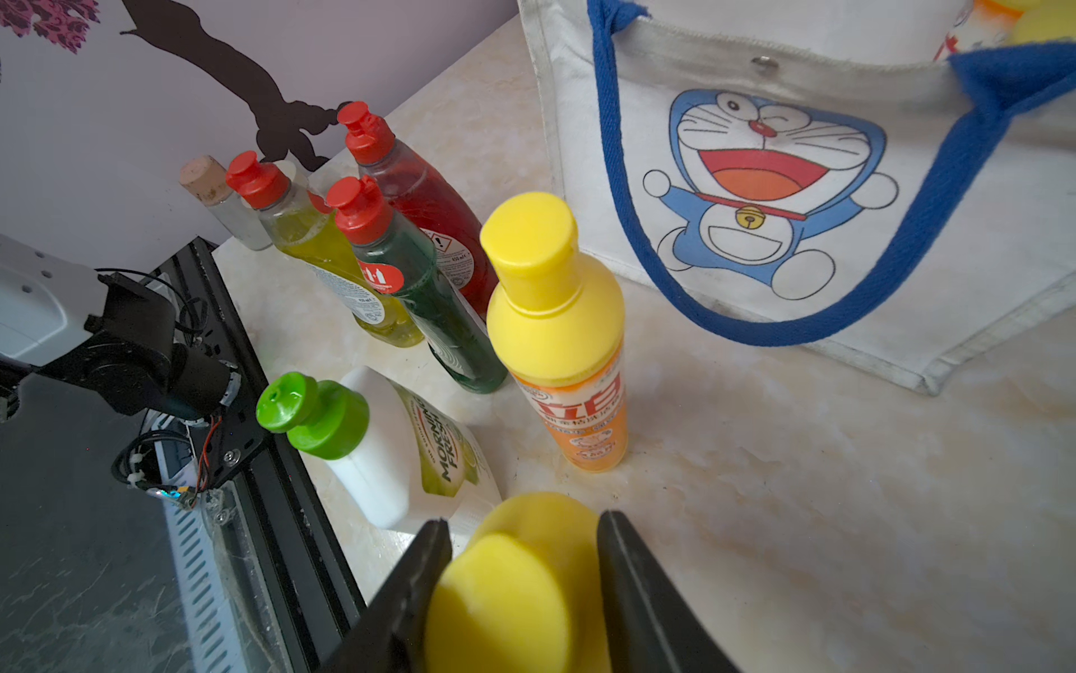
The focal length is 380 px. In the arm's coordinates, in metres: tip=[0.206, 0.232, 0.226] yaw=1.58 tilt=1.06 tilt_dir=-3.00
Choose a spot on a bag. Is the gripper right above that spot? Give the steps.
Bag: pixel (768, 185)
Going straight down, the gripper lands at: (526, 538)
Gap right in the picture ≈ 0.144 m
Gap up in the picture ≈ 0.200 m
Picture right, in the arm's axes = (cos(yaw), sin(yaw)) = (cos(1.58), sin(1.58)) = (-0.009, 1.000)
Picture up, in the arm's axes = (-sin(yaw), cos(yaw)) = (-1.000, -0.009)
Move = gap right · picture right + gap up · picture up = 0.144 · (-0.009, 1.000) + 0.200 · (-1.000, -0.009) = (-0.201, 0.142) m
Goal = tip + move = (0.206, 0.232) + (-0.201, 0.142) = (0.005, 0.374) m
Distance to move = √((-0.201)² + 0.142²) = 0.246 m
Lined up (within 0.02 m)? 0.246 ≥ 0.02, so no
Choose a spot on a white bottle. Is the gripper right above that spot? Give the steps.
White bottle: pixel (405, 459)
Going straight down, the gripper lands at: (526, 538)
Gap right in the picture ≈ -0.078 m
Gap up in the picture ≈ 0.041 m
Picture right, in the arm's axes = (cos(yaw), sin(yaw)) = (cos(1.58), sin(1.58)) = (-0.009, 1.000)
Picture up, in the arm's axes = (-sin(yaw), cos(yaw)) = (-1.000, -0.009)
Move = gap right · picture right + gap up · picture up = -0.078 · (-0.009, 1.000) + 0.041 · (-1.000, -0.009) = (-0.040, -0.078) m
Goal = tip + move = (0.206, 0.232) + (-0.040, -0.078) = (0.166, 0.154) m
Distance to move = √((-0.040)² + (-0.078)²) = 0.088 m
Lined up (within 0.02 m)? 0.088 ≥ 0.02, so no
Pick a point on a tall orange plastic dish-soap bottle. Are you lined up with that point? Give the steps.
Tall orange plastic dish-soap bottle: pixel (555, 318)
Going straight down, the gripper lands at: (526, 538)
Gap right in the picture ≈ 0.011 m
Gap up in the picture ≈ 0.060 m
Picture right, in the arm's axes = (cos(yaw), sin(yaw)) = (cos(1.58), sin(1.58)) = (-0.009, 1.000)
Picture up, in the arm's axes = (-sin(yaw), cos(yaw)) = (-1.000, -0.009)
Move = gap right · picture right + gap up · picture up = 0.011 · (-0.009, 1.000) + 0.060 · (-1.000, -0.009) = (-0.060, 0.010) m
Goal = tip + move = (0.206, 0.232) + (-0.060, 0.010) = (0.146, 0.242) m
Distance to move = √((-0.060)² + 0.010²) = 0.061 m
Lined up (within 0.02 m)? 0.061 ≥ 0.02, so no
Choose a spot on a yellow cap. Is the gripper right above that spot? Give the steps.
Yellow cap: pixel (528, 232)
Going straight down, the gripper lands at: (526, 538)
Gap right in the picture ≈ 0.008 m
Gap up in the picture ≈ 0.072 m
Picture right, in the arm's axes = (cos(yaw), sin(yaw)) = (cos(1.58), sin(1.58)) = (-0.009, 1.000)
Picture up, in the arm's axes = (-sin(yaw), cos(yaw)) = (-1.000, -0.009)
Move = gap right · picture right + gap up · picture up = 0.008 · (-0.009, 1.000) + 0.072 · (-1.000, -0.009) = (-0.072, 0.007) m
Goal = tip + move = (0.206, 0.232) + (-0.072, 0.007) = (0.134, 0.239) m
Distance to move = √((-0.072)² + 0.007²) = 0.072 m
Lined up (within 0.02 m)? 0.072 ≥ 0.02, so no
